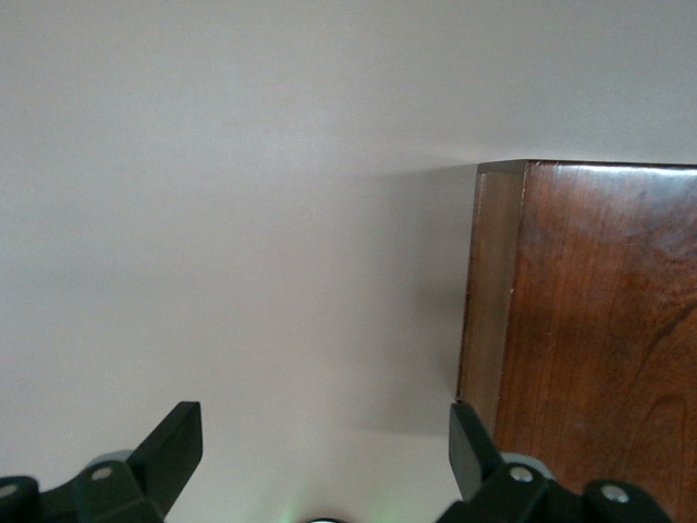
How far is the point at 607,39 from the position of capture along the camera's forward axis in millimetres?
508

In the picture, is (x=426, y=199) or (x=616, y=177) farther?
(x=426, y=199)

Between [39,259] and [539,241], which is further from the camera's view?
[39,259]

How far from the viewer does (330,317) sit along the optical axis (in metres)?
0.617

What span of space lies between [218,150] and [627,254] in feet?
1.637

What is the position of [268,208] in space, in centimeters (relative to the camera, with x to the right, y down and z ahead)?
(-11.7, -8.1, 59.2)

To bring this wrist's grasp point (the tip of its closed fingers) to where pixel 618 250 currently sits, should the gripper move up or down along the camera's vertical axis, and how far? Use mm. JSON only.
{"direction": "up", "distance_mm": 76}

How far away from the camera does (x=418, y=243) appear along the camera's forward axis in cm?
58.2

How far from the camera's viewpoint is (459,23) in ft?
1.705

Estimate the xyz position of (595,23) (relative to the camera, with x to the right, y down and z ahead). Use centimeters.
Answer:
(29.4, -29.4, 50.6)

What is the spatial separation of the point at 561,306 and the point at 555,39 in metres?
0.350

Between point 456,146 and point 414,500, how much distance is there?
546mm

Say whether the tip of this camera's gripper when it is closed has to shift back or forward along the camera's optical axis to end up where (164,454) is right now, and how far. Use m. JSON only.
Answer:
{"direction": "back", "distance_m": 0.039}

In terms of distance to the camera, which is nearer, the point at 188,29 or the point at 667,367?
the point at 667,367

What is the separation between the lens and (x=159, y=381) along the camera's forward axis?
0.667m

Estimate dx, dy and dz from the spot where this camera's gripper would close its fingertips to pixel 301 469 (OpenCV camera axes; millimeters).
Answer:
(-71, 264, 512)

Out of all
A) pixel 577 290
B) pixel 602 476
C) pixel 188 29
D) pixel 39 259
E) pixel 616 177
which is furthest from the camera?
pixel 39 259

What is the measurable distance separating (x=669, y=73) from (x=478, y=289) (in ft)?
1.151

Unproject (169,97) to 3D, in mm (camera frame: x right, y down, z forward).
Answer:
(-249, -230, 572)

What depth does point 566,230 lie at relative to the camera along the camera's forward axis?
35.7 centimetres

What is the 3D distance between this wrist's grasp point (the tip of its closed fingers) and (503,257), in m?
0.294

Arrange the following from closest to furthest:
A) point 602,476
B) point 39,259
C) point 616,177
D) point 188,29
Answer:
point 616,177
point 602,476
point 188,29
point 39,259

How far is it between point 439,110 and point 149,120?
1.297ft

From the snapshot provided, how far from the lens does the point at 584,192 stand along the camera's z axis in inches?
13.76

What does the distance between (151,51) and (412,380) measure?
1.919 ft

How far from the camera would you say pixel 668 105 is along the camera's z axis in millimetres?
517

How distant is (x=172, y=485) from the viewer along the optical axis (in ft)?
0.432
